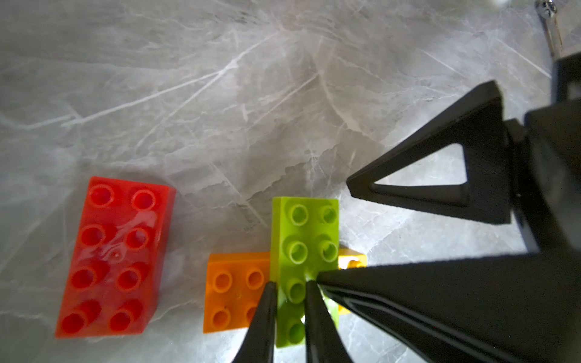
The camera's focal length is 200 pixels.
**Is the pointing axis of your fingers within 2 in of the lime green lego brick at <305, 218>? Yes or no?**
Yes.

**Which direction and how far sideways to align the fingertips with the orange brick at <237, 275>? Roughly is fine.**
3 cm left.

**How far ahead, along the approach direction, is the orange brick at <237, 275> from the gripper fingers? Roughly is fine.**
Around 1 cm.

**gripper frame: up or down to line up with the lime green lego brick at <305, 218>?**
Up.

